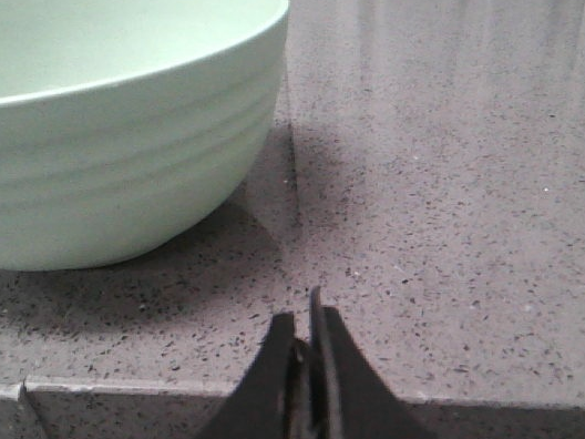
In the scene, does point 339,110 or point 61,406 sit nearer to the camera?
point 61,406

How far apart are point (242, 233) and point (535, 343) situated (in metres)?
0.133

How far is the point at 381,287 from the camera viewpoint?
222 millimetres

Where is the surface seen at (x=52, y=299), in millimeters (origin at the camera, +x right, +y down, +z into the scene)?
(-99, 33, 230)

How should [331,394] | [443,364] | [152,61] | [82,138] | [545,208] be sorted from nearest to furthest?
[331,394], [82,138], [443,364], [545,208], [152,61]

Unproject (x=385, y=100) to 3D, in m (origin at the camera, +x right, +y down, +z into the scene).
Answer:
(0.066, -0.085, 0.387)

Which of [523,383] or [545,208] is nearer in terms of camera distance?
[523,383]

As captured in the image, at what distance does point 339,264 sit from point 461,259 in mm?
52

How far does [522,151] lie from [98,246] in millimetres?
234

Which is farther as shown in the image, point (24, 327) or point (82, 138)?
point (24, 327)

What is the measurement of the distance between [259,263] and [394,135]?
14.4cm

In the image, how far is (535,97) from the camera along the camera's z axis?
37.3 cm

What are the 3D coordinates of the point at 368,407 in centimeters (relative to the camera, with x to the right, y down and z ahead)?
(1.1, 2.6, 7.8)

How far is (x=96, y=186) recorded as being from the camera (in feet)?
0.570

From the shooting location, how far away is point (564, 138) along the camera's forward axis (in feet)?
1.048

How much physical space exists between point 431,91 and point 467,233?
0.588ft

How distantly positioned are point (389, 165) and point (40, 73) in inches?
8.08

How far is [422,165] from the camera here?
30.3 cm

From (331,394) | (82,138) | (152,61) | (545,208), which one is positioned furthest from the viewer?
(152,61)

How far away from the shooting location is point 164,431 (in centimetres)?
19.5

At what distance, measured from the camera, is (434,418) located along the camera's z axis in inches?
7.04

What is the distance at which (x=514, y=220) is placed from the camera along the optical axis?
0.254m

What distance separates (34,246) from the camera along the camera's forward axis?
7.34 inches
